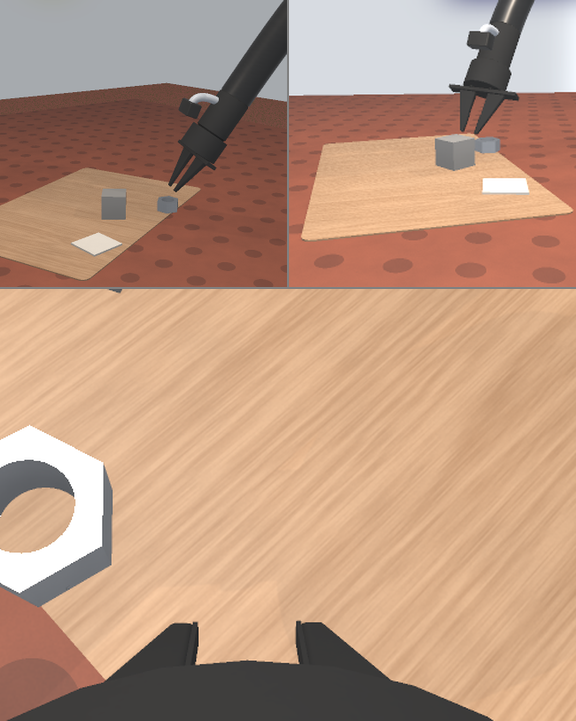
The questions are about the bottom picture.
the surface at x=4, y=448-to-surface at x=341, y=366 depth gap: 3.8cm
depth reading for the nut located at x=10, y=479: 13.8cm
point-to-point distance the nut located at x=10, y=479–the surface at x=341, y=366: 8.9cm
the surface at x=114, y=347 depth estimate: 16.4cm
camera range to the surface at x=50, y=368: 15.9cm
the surface at x=441, y=312 depth (from camera): 18.2cm
distance the surface at x=4, y=448 to the surface at x=575, y=586: 13.8cm
depth to the surface at x=191, y=460: 15.7cm
